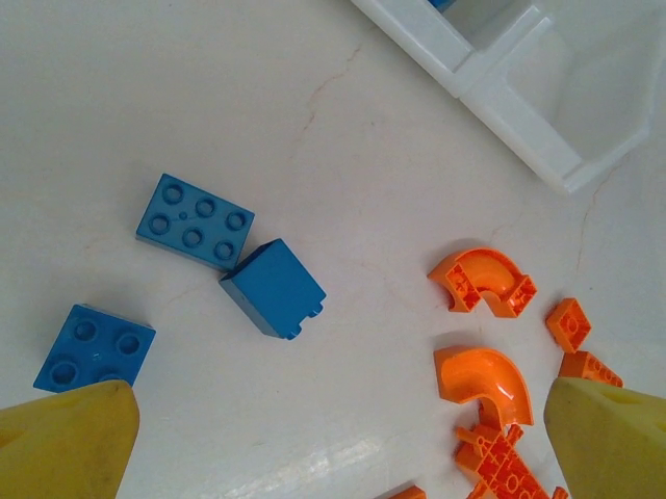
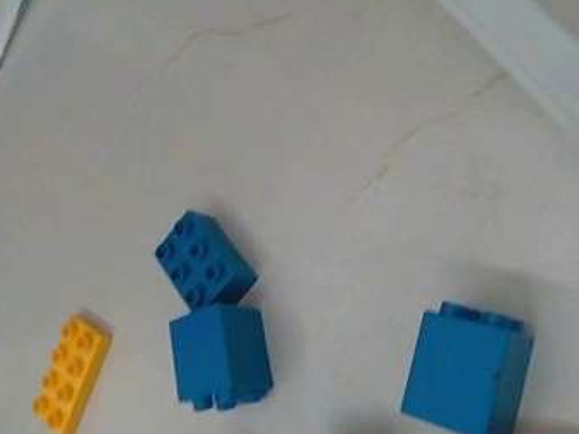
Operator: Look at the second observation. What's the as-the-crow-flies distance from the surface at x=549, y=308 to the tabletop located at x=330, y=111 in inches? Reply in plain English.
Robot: Looks like 5.4 inches.
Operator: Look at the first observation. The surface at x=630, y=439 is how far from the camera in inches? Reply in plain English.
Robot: 2.7 inches.
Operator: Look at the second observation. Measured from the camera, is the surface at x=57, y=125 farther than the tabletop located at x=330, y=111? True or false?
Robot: True.
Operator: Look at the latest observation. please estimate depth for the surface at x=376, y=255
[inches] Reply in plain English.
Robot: It's 11.6 inches away.
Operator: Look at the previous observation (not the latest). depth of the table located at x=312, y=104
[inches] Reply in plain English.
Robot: That's 10.0 inches.
